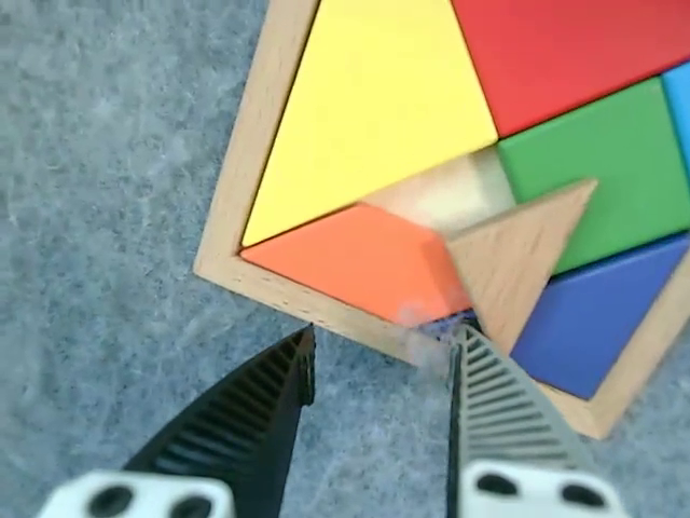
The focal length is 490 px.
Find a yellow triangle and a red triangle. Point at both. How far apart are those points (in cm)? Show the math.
Yellow triangle: at (378, 97), depth: about 11.4 cm
Red triangle: at (571, 50), depth: about 10.4 cm
Offset in the image plane: about 4.1 cm
Depth offset = 11.4 - 10.4 = 1.0 cm
Straight-line distance = sqrt(offset in the image plane^2 + depth offset^2) = sqrt(4.1^2 + 1.0^2) = 4.2 cm
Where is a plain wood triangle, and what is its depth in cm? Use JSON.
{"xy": [518, 254], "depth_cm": 11.7}
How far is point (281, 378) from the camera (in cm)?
10.8
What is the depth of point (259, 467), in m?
0.085
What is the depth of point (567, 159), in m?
0.111
